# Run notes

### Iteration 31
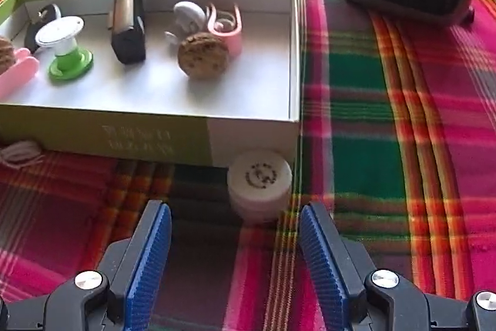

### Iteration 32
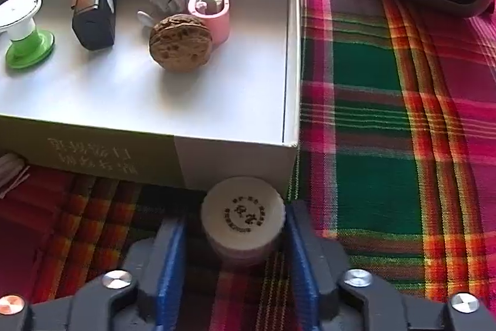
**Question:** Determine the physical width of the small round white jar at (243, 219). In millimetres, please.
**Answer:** 26 mm

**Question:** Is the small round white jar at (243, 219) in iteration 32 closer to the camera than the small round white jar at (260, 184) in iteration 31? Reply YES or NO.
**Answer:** YES

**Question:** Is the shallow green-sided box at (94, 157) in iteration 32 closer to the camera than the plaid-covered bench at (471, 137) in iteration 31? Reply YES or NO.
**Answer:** YES

